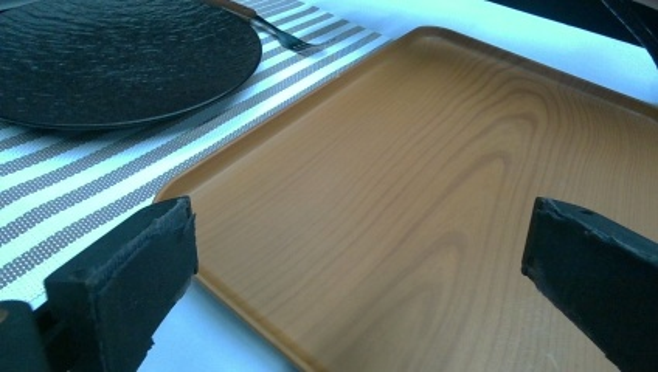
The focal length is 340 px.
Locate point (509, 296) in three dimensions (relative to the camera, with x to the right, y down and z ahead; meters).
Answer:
(0.094, 0.058, 0.174)

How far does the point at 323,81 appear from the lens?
0.998 feet

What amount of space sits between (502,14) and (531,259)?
0.512 metres

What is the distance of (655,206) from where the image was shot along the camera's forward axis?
0.775 feet

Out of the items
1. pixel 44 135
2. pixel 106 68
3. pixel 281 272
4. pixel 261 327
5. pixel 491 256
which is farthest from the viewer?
pixel 106 68

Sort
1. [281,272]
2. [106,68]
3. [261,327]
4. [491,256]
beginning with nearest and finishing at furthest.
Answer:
[261,327]
[281,272]
[491,256]
[106,68]

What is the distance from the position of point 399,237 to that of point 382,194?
3.3 centimetres

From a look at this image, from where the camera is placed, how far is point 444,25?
1.407 feet

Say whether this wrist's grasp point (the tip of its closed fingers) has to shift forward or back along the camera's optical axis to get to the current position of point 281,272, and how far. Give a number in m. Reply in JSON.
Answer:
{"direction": "forward", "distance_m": 0.056}

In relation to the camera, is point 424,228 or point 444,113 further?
point 444,113

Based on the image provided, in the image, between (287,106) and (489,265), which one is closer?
(489,265)

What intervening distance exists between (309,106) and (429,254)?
145 millimetres

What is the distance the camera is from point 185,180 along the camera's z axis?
0.194 metres

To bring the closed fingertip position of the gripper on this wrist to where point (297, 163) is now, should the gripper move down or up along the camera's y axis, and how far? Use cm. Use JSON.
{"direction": "up", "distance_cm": 2.3}

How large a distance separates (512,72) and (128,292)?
1.302 feet

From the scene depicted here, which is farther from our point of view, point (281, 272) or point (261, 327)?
point (281, 272)

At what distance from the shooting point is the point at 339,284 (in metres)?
0.168

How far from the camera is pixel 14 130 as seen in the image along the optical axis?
0.709ft

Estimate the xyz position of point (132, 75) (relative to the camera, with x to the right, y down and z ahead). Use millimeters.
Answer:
(-153, -87, 260)

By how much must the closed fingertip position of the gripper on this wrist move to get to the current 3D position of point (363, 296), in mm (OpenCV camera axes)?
(8, 47, 52)

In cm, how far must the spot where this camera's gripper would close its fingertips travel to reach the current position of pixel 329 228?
8.0

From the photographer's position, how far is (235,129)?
244 mm

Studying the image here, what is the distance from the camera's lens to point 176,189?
7.47 inches

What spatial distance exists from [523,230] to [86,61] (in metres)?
0.342

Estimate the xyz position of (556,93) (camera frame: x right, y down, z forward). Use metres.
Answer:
(0.225, -0.092, 0.332)

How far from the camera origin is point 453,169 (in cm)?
23.7
